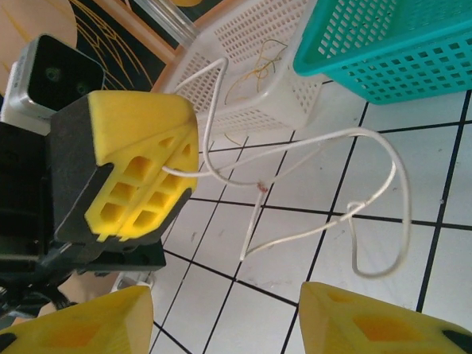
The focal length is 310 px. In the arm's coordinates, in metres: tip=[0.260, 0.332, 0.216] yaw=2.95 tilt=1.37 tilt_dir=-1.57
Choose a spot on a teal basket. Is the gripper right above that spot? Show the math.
Teal basket: pixel (395, 46)
Spot straight below the gripper: below the picture
Error right in the picture ≈ 0.100 m
Error up in the picture ≈ 0.201 m
Picture right, in the arm's axes = (cos(yaw), sin(yaw)) = (cos(2.95), sin(2.95)) = (-0.982, 0.190)
Picture up, in the arm's axes = (-sin(yaw), cos(yaw)) = (-0.190, -0.982)
Move = error right * picture right + error up * picture up = 0.100 * (-0.982, 0.190) + 0.201 * (-0.190, -0.982) = (-0.136, -0.178) m
Goal = tip + move = (0.260, 0.332) + (-0.136, -0.178) = (0.124, 0.154) m
Length of the move = sqrt((-0.136)^2 + (-0.178)^2) = 0.224 m
Lined up (within 0.02 m)? 0.224 >= 0.02, so no
